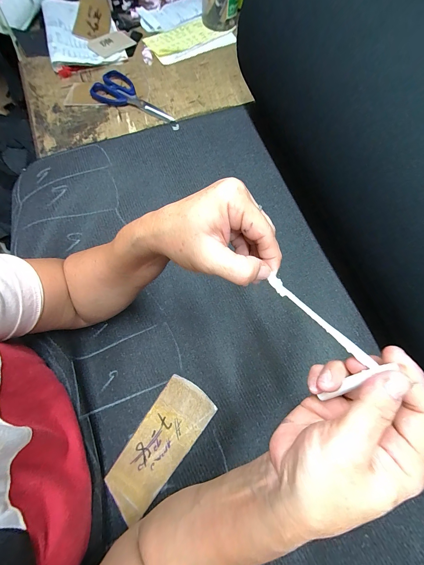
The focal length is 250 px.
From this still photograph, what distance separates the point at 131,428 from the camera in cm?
32.6

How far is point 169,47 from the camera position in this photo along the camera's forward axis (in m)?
0.559

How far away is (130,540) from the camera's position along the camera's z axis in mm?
246

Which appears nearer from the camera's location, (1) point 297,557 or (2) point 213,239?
(2) point 213,239

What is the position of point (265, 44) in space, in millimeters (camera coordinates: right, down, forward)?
(88, -395, 411)

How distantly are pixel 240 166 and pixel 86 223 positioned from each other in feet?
0.970

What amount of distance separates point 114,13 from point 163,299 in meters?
0.711

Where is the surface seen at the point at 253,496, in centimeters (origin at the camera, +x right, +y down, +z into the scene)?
(2.9, 14.8, 17.2)

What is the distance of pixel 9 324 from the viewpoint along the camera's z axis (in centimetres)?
23.4

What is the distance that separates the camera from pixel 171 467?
0.312 m

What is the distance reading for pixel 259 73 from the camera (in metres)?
0.452

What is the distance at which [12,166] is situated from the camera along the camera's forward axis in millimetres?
661

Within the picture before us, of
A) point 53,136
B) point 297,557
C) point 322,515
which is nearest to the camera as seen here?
point 322,515

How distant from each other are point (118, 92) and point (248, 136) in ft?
0.963

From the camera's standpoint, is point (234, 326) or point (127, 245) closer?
point (127, 245)

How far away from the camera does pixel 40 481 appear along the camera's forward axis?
0.213 meters

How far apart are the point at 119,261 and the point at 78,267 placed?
0.253 ft

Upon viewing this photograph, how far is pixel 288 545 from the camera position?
147 millimetres

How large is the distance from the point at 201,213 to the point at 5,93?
111.5cm

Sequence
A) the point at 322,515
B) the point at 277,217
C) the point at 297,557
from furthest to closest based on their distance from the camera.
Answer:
1. the point at 277,217
2. the point at 297,557
3. the point at 322,515

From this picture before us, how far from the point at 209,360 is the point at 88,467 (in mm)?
177

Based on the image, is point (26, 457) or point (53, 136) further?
point (53, 136)

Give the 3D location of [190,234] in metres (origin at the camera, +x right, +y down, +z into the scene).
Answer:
(-0.015, -0.033, 0.170)
